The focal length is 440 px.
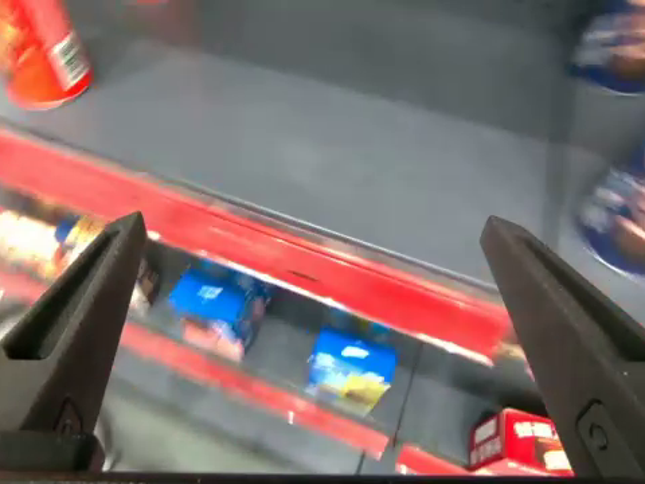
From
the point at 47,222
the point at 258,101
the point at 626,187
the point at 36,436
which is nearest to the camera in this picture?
the point at 36,436

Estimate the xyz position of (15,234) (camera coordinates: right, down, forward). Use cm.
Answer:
(-46.3, -1.1, 62.4)

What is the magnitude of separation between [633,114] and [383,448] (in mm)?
486

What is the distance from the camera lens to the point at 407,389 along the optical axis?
0.63 m

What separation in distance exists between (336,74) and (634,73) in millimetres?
246

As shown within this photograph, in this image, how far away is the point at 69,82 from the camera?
32.4cm

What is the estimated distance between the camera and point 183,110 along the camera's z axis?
1.114 feet

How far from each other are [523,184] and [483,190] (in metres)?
0.03

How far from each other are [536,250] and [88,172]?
30.6cm

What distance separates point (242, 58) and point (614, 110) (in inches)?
12.44

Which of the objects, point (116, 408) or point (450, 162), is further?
point (116, 408)

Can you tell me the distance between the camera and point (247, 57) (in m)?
0.38

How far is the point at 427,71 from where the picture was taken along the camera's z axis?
0.39 meters

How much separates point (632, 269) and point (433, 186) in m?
0.13

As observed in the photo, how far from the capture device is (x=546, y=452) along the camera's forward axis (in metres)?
0.50

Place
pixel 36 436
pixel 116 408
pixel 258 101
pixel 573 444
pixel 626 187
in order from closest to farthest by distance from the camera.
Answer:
pixel 36 436 < pixel 573 444 < pixel 626 187 < pixel 258 101 < pixel 116 408

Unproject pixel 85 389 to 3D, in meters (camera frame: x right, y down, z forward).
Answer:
(-0.047, 0.029, 0.083)

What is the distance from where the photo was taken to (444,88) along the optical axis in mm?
379

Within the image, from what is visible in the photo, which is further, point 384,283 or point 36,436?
point 384,283

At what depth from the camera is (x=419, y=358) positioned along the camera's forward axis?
654 mm

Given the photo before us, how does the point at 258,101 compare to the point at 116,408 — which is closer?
the point at 258,101

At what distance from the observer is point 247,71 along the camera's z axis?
14.58 inches

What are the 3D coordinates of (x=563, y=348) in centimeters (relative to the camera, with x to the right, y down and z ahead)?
(4.8, 2.1, 9.2)
